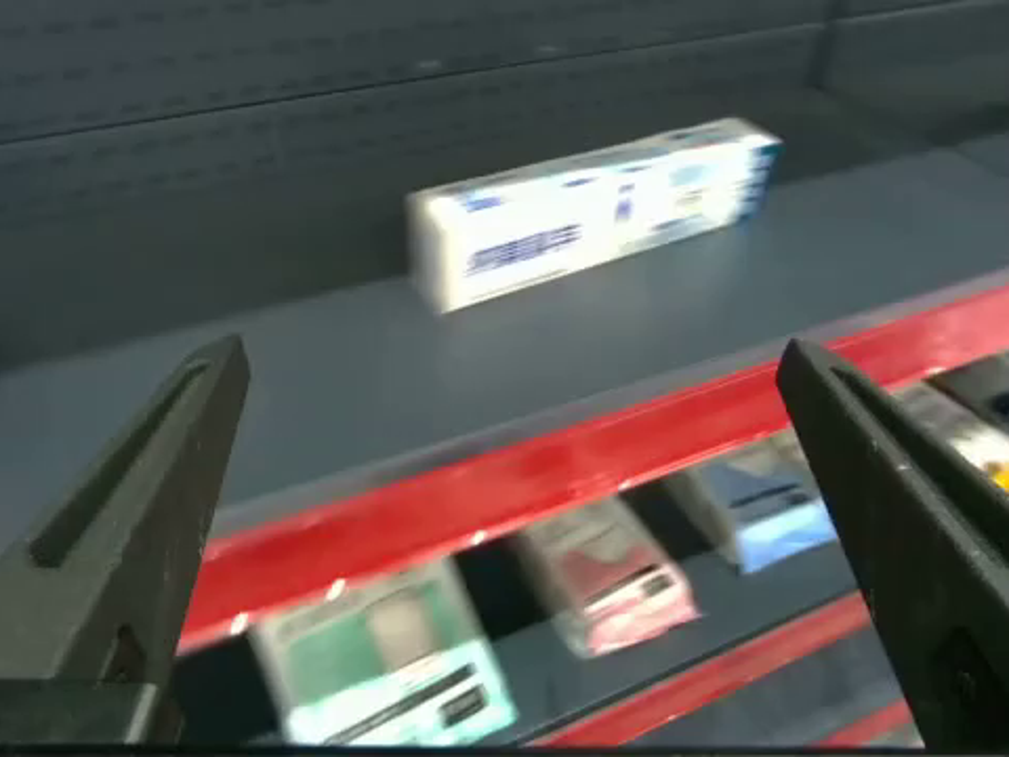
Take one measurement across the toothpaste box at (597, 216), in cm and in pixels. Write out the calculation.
Physical span ≈ 5.5 cm
Edges: (583, 154), (607, 259)
Apparent span = √((607 - 583)² + (259 - 154)²) = 108 px
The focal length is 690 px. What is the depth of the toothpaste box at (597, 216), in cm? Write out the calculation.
Distance from the camera = focal length × physical span / apparent span = 690 × 5.5 / 108 = 35.1 cm
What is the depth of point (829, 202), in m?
0.418
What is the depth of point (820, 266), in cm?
35.9
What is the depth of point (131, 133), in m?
0.444
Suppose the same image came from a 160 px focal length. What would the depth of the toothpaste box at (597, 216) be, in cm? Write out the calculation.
Distance from the camera = focal length × physical span / apparent span = 160 × 5.5 / 108 = 8.1 cm
